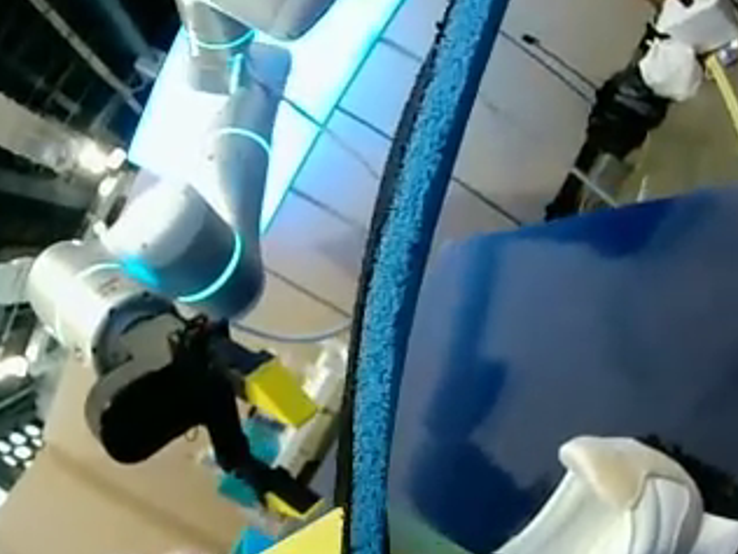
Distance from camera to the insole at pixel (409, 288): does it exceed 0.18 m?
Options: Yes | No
No
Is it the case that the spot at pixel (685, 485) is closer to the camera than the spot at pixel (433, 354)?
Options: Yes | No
Yes
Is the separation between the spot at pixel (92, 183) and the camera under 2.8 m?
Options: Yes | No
No
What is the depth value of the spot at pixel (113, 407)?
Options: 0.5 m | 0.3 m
0.3 m
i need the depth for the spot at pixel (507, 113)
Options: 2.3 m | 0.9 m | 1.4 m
2.3 m
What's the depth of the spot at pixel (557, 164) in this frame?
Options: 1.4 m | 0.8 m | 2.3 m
2.3 m
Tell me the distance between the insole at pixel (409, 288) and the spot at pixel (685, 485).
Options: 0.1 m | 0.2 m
0.2 m
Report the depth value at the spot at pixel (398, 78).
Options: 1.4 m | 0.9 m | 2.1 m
2.1 m
